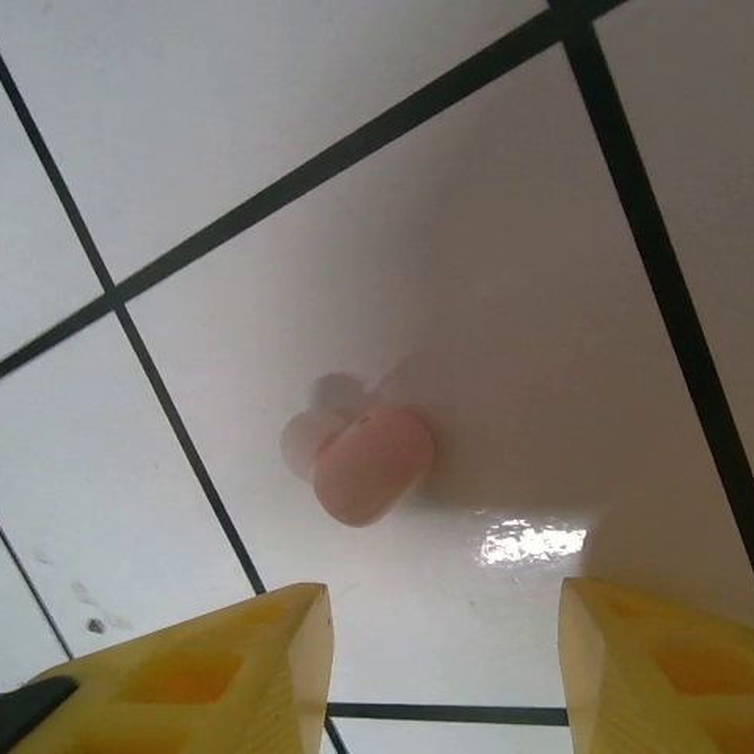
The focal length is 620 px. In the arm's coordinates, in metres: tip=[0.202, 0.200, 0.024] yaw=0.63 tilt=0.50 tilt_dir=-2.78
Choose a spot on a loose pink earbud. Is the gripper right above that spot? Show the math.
Loose pink earbud: pixel (374, 464)
Going straight down, the gripper lands at: (482, 564)
Offset right in the picture: about -0.012 m
Offset up in the picture: about 0.021 m
Picture right, in the arm's axes = (cos(yaw), sin(yaw)) = (cos(0.63), sin(0.63)) = (0.808, 0.589)
Picture up, in the arm's axes = (-sin(yaw), cos(yaw)) = (-0.589, 0.808)
Move = offset right * picture right + offset up * picture up = -0.012 * (0.808, 0.589) + 0.021 * (-0.589, 0.808) = (-0.022, 0.010) m
New position = tip + move = (0.202, 0.200) + (-0.022, 0.010) = (0.180, 0.210) m
Length of the move = sqrt((-0.022)^2 + 0.010^2) = 0.024 m
Lined up (within 0.02 m)? 0.024 >= 0.02, so no
